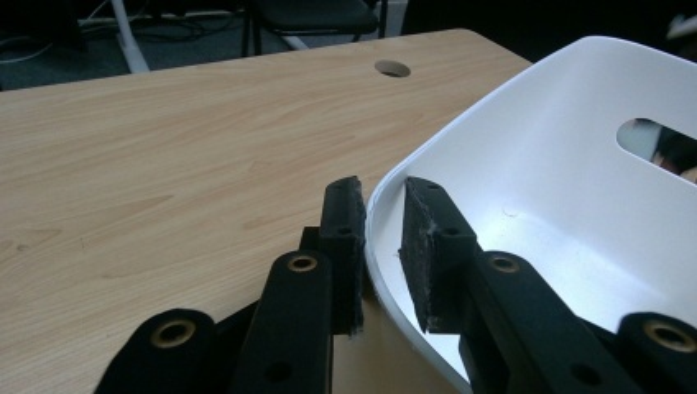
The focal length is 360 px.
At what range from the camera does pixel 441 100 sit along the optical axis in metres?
0.437

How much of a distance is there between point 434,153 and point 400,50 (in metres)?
0.424

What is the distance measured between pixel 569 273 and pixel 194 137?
324 mm

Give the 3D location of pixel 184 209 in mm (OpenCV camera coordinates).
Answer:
(-122, 9, 264)

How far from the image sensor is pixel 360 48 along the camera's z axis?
0.513 metres

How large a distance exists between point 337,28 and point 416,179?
105.3 centimetres

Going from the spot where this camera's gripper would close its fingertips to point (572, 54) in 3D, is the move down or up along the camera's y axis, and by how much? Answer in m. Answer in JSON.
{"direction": "up", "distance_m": 0.094}

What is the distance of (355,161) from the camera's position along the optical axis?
0.331 metres

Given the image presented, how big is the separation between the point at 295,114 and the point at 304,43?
153.8 centimetres

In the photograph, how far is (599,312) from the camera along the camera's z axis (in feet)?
0.771

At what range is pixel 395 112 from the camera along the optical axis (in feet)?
1.324

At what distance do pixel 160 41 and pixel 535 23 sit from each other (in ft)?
5.130

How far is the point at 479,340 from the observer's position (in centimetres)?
6.8

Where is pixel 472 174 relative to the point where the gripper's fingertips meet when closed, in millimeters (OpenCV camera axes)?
(63, -21, 96)

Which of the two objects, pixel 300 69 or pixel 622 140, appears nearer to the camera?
pixel 622 140

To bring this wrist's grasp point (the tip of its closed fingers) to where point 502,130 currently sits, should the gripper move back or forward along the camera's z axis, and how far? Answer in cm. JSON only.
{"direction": "forward", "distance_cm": 9.5}

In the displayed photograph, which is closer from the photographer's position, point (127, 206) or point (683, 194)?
point (683, 194)

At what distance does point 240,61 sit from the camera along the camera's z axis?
17.19 inches

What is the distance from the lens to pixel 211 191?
281 mm

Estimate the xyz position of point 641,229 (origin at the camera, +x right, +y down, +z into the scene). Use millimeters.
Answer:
(198, 21, 239)

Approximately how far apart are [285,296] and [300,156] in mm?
271

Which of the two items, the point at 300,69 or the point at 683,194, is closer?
the point at 683,194

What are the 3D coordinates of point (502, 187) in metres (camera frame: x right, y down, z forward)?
(0.108, -0.007, 0.251)

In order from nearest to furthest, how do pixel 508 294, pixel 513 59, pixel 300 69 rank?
pixel 508 294
pixel 300 69
pixel 513 59

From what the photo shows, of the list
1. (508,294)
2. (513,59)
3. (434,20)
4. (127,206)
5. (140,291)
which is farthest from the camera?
(434,20)

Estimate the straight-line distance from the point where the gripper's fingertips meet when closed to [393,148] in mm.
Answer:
250

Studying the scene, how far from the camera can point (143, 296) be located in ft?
0.702
